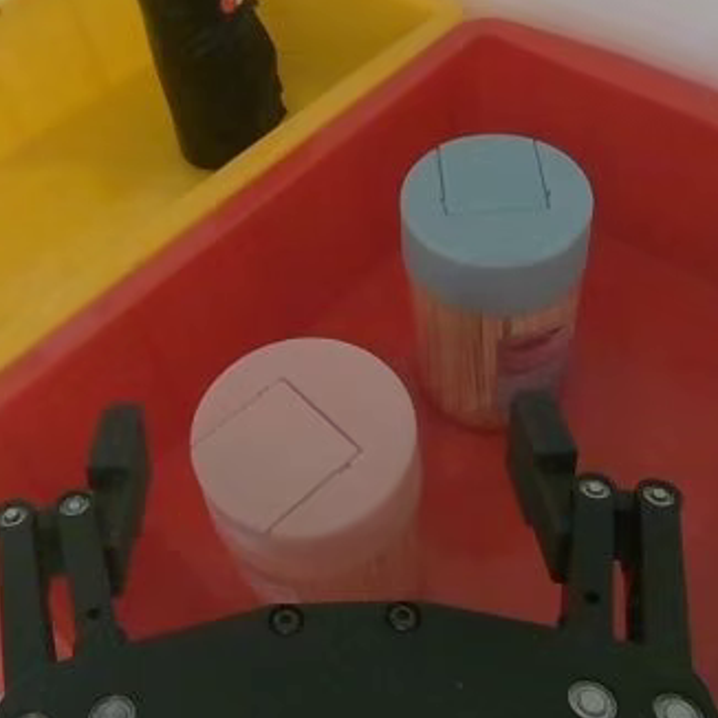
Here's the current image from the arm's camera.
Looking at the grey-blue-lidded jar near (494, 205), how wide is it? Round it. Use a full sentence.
Measured across, the grey-blue-lidded jar near (494, 205) comes to 0.04 metres.
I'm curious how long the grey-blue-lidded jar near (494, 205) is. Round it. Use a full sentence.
At its longest, the grey-blue-lidded jar near (494, 205) measures roughly 0.09 metres.
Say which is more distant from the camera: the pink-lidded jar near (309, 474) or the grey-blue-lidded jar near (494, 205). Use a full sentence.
Seen from the camera, of the pink-lidded jar near (309, 474) and the grey-blue-lidded jar near (494, 205) the further one is the grey-blue-lidded jar.
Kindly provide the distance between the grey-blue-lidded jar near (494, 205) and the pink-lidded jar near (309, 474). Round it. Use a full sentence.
As the crow flies, the grey-blue-lidded jar near (494, 205) to the pink-lidded jar near (309, 474) is 0.09 metres.
